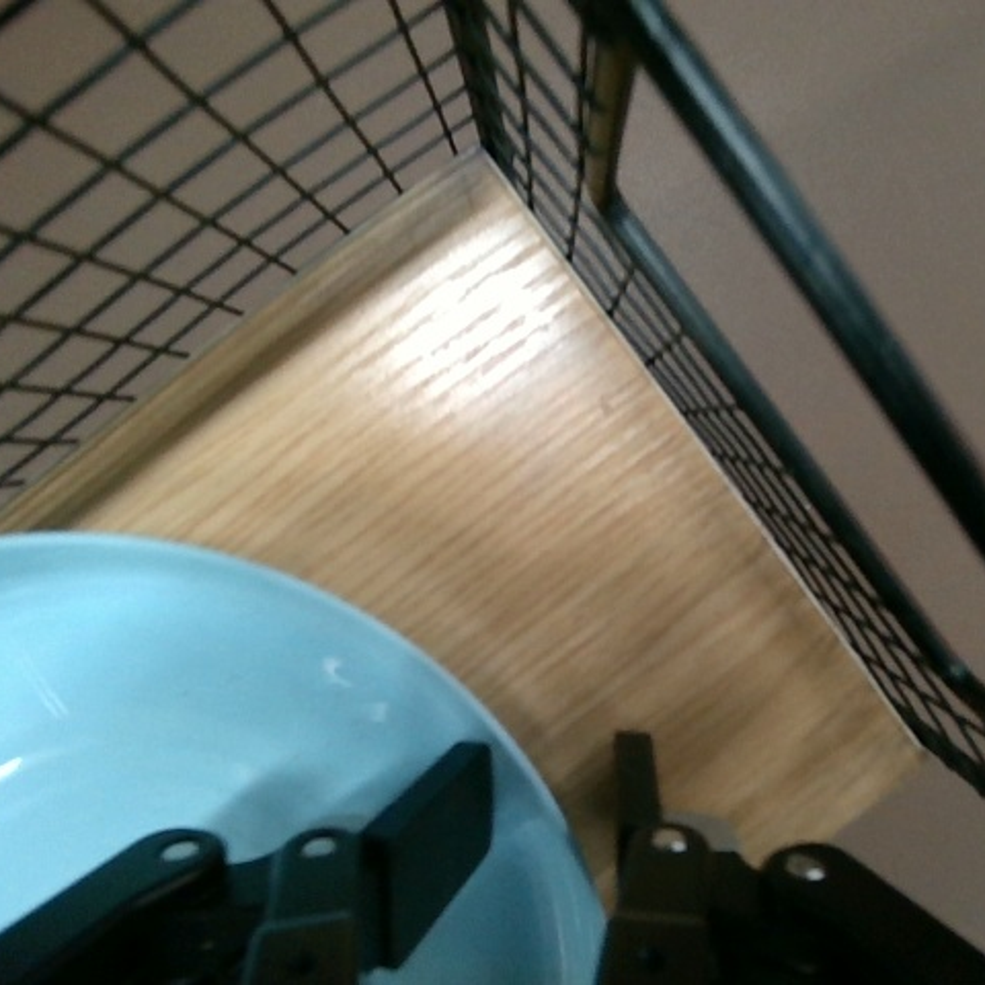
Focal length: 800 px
pale blue plate pixel:
[148, 698]
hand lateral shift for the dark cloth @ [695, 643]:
can't see any dark cloth
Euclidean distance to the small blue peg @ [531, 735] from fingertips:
not in frame
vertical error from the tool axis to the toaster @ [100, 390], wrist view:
not found
